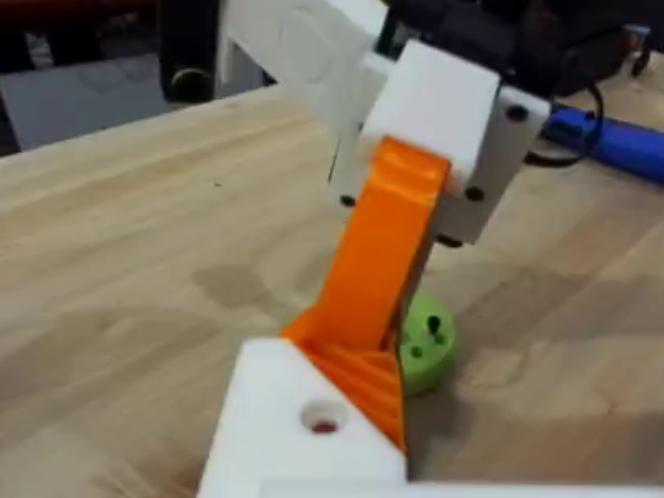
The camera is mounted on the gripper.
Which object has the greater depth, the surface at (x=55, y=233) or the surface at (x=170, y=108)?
surface at (x=170, y=108)

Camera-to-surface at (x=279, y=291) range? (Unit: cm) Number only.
44.0

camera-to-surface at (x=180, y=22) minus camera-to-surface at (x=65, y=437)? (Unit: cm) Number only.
-5.1

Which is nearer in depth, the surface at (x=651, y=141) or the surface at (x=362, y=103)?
surface at (x=362, y=103)

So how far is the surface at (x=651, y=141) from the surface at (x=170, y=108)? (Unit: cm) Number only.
130.6

